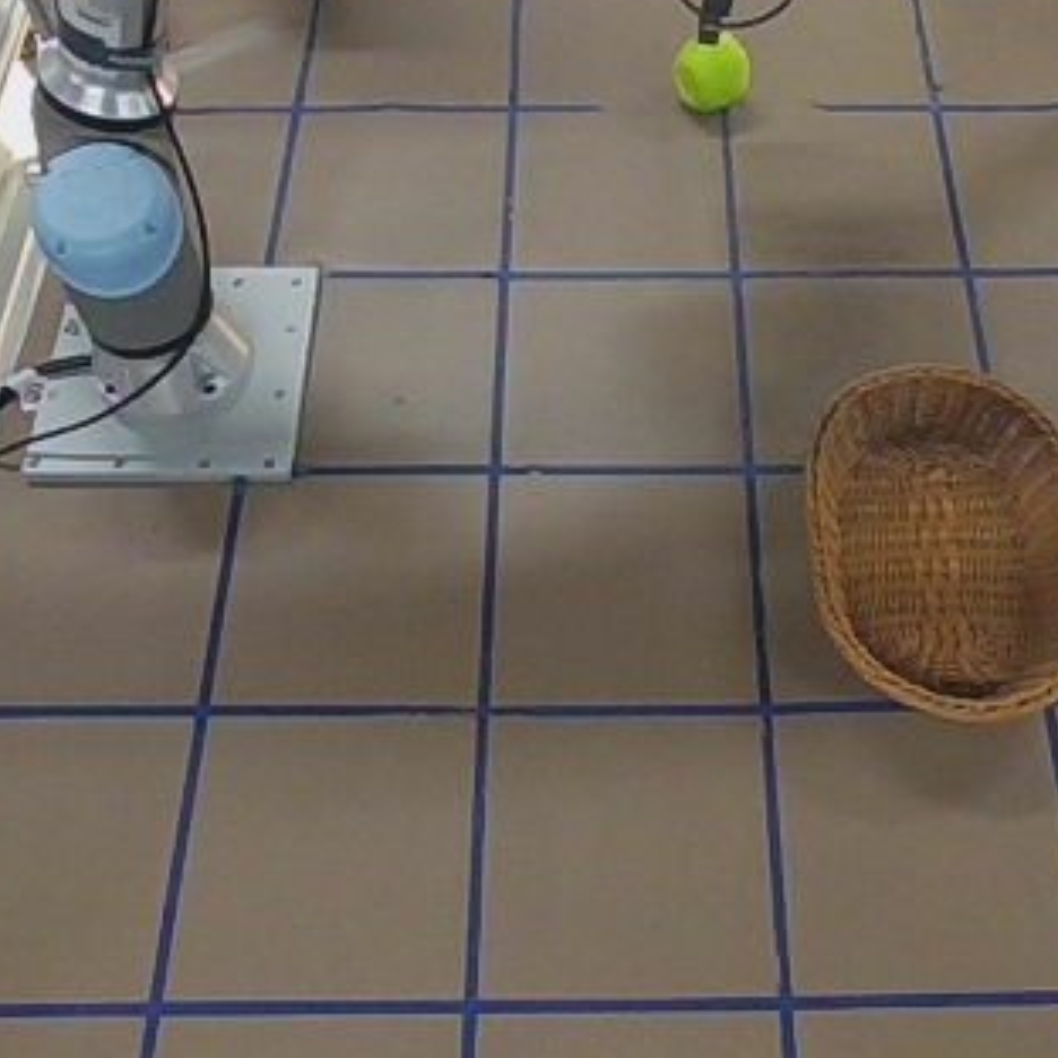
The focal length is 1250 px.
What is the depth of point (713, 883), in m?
0.990
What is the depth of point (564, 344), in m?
1.258
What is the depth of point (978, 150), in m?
1.387
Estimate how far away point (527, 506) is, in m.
1.161
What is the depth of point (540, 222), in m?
1.340
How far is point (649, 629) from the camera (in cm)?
110.4
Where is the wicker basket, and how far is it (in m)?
(974, 595), 1.096 m
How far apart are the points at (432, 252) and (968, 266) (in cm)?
56.0
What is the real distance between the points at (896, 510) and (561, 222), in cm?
48.7
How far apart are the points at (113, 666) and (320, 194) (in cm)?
56.1
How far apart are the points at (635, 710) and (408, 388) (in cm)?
40.2
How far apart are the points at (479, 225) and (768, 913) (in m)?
0.769
